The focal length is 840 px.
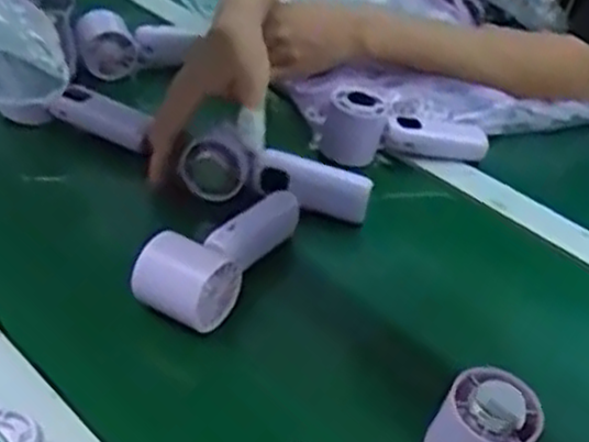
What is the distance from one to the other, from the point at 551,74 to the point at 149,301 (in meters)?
0.546

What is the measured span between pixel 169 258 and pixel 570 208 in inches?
20.95

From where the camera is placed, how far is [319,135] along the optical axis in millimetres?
809

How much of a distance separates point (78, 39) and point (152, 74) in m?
0.083

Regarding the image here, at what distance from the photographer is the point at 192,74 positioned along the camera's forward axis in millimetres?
743

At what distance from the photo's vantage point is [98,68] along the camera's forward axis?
2.966ft

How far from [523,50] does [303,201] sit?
363mm

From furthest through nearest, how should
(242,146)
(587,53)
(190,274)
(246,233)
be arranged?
(587,53)
(242,146)
(246,233)
(190,274)

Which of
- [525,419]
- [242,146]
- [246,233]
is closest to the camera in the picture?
[525,419]

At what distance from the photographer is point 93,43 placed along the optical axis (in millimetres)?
863

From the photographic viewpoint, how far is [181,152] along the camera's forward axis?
2.306ft

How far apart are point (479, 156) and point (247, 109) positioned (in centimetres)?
23.9

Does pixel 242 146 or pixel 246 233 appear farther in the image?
pixel 242 146

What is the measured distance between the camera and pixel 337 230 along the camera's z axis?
27.78 inches

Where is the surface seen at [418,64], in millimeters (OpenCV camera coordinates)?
(130, -164, 885)

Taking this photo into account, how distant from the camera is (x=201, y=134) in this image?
72.1cm

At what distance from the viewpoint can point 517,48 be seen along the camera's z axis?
0.902m

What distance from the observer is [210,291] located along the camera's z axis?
555 mm

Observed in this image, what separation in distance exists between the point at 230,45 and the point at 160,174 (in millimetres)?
125

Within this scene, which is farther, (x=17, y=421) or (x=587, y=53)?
(x=587, y=53)

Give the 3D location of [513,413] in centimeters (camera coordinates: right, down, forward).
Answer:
(12.3, 10.8, 45.9)

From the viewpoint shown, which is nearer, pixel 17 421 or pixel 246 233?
pixel 17 421

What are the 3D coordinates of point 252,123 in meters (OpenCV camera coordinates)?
(-0.035, -0.080, 0.697)
